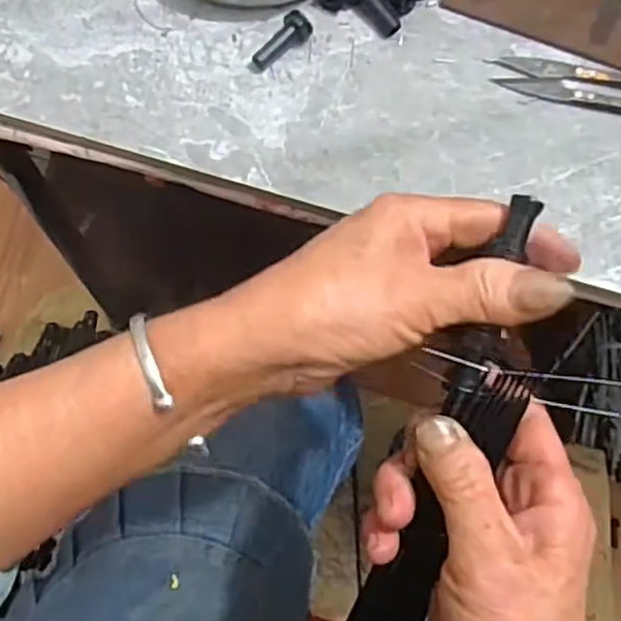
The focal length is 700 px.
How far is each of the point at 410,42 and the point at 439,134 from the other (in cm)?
6.4

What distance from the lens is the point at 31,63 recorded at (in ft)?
1.27

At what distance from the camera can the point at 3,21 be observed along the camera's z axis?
1.303 feet

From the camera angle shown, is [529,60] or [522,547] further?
[529,60]

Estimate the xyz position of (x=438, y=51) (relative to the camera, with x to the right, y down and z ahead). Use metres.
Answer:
(0.075, -0.152, 0.402)

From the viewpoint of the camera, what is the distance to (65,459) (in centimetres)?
25.2

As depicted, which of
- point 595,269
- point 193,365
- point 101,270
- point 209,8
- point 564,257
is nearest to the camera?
point 193,365

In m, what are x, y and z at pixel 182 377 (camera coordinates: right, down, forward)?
(-0.047, 0.024, 0.254)

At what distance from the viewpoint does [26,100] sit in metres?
0.38

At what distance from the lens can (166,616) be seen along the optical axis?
43.5cm

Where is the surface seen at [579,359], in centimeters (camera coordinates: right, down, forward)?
(42.1, 7.3, 115.0)

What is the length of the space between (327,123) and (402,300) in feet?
0.54

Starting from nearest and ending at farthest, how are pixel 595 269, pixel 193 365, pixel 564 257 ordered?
pixel 193 365
pixel 564 257
pixel 595 269

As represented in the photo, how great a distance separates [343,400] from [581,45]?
0.969 ft

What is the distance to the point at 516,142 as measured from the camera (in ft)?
1.27

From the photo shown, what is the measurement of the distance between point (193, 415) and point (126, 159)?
17.9 cm

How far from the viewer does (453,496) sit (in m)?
0.28

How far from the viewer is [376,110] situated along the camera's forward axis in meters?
0.39

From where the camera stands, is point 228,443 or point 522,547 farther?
point 228,443

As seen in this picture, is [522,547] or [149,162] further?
[149,162]

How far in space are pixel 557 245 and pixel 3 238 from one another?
1.09 metres

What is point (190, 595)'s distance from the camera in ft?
1.46

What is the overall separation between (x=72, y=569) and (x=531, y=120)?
1.302ft
